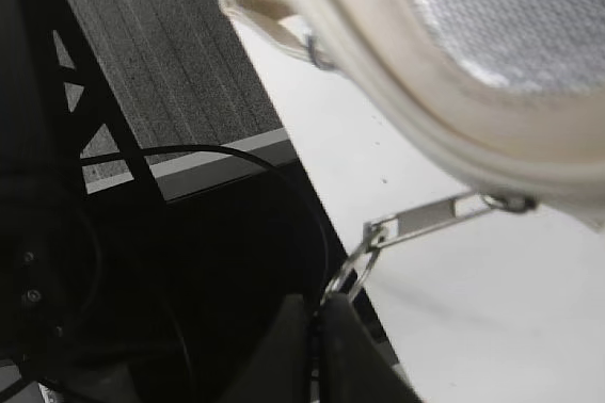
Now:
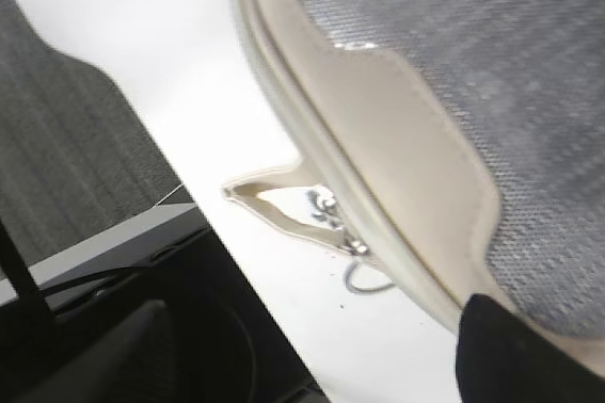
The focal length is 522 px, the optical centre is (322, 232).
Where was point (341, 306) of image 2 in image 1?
[384, 180]
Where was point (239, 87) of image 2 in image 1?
out of view
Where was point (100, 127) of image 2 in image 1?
hidden
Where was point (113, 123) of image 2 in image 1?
hidden
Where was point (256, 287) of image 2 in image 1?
[305, 150]
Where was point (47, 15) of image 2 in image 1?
out of view
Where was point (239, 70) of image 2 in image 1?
out of view
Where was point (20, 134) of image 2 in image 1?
[187, 58]
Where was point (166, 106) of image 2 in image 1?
out of view
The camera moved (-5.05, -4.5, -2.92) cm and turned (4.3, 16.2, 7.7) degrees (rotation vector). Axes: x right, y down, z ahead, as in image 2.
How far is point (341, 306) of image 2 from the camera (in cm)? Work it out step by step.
Match in image 1: (384, 180)
Lens distortion: small
With the camera's turn undone = (384, 180) rotated by (-4.3, -16.2, -7.7) degrees = (231, 221)
Shift in x = 231 - 341 = -110 px
Pixels from centre = 231 - 322 = -91 px
Depth = (focal length * move right - pixels from centre * move ahead) / shift = (522 * (-5.05) - (-91) * (-2.92)) / (-110) = (-2636.1 - 265.72) / (-110) = -2901.82 / (-110) = 26.4 cm
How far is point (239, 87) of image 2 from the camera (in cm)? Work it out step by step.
Match in image 1: out of view, so can't triangulate
Estimated depth ~ 27.6 cm
